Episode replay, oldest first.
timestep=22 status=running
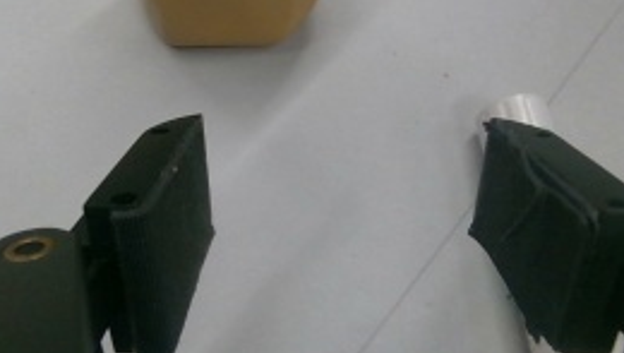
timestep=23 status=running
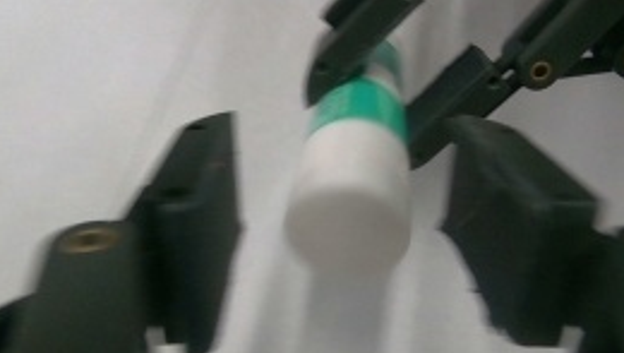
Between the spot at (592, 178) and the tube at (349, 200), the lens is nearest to the tube at (349, 200).
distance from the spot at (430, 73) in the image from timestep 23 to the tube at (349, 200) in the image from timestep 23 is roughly 132 millimetres
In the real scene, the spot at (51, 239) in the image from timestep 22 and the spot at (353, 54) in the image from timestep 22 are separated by 161 millimetres, point to point.
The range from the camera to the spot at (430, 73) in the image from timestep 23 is 216 millimetres.
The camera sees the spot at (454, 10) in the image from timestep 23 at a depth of 231 millimetres.
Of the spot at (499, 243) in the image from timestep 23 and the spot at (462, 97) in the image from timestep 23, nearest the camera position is the spot at (499, 243) in the image from timestep 23.
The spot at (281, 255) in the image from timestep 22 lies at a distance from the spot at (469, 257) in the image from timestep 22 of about 66 millimetres.
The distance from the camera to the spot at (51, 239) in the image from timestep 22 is 78 millimetres.
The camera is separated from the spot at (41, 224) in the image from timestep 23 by 169 millimetres.
